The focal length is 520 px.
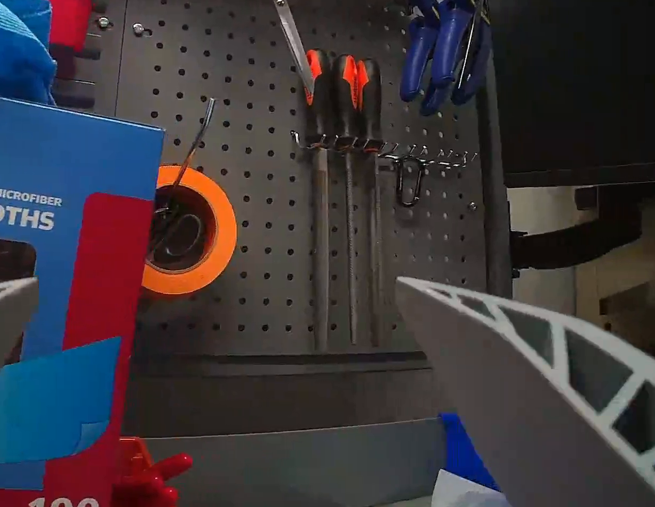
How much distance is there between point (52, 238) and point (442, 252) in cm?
48.0

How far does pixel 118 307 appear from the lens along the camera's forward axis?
0.27 m

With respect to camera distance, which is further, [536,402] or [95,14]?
[95,14]

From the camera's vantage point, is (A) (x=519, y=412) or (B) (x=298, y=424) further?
(B) (x=298, y=424)

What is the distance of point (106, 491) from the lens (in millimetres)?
273

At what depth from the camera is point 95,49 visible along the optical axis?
451mm

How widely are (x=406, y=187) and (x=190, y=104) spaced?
0.871ft

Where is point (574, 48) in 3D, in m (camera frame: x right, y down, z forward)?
(0.207, -0.161, 0.420)

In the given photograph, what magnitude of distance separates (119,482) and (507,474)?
31.4 centimetres

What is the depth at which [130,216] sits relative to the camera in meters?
0.27

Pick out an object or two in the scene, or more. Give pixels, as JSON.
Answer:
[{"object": "pegboard", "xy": [216, 280]}]

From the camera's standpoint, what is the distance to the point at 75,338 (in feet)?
0.85

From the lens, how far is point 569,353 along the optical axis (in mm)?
84

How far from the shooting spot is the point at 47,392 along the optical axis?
25.2 centimetres

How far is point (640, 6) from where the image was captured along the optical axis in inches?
15.55

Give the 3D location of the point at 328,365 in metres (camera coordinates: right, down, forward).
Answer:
(0.003, 0.118, 0.568)

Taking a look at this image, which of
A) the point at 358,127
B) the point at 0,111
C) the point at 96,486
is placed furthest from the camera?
the point at 358,127

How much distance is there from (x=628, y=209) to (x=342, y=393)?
1.135ft
